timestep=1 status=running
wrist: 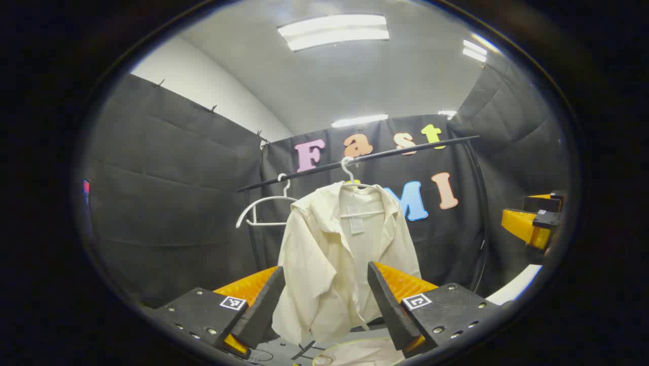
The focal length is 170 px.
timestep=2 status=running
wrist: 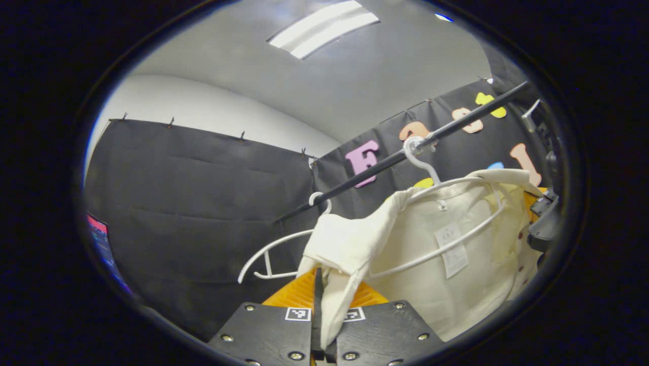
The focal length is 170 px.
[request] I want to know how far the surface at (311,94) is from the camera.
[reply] Roughly 81.6 in from the viewpoint.
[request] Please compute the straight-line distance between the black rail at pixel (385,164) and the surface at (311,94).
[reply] About 93.1 in.
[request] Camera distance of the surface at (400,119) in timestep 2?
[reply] The depth is 40.3 in.
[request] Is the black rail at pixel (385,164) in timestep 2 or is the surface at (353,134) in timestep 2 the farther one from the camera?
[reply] The surface at (353,134) in timestep 2, I'd say.
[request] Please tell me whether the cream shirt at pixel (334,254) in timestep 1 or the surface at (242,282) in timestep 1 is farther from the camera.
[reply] It's the cream shirt at pixel (334,254) in timestep 1.
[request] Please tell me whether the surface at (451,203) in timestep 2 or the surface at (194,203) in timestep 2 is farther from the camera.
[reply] I'd go with the surface at (194,203) in timestep 2.
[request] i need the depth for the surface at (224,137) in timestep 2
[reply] Looks like 41.9 in.
